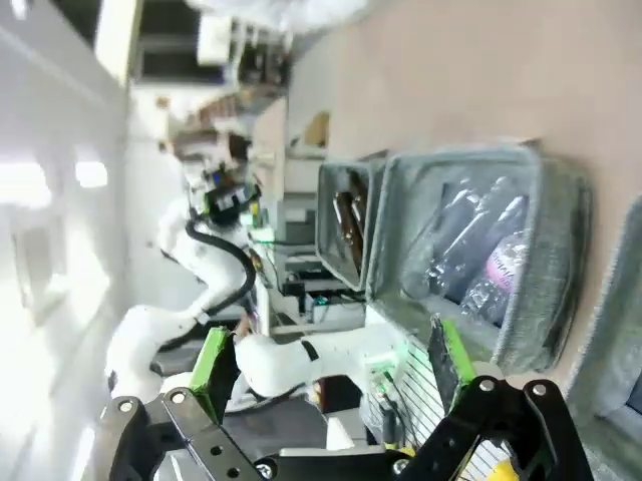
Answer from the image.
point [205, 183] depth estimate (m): 0.79
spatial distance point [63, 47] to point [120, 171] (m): 2.01
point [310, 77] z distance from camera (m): 3.84
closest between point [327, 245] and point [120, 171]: point [327, 245]
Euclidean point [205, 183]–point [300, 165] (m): 1.88
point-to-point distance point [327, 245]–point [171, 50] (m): 5.07
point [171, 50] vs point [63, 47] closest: point [63, 47]
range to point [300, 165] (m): 2.61
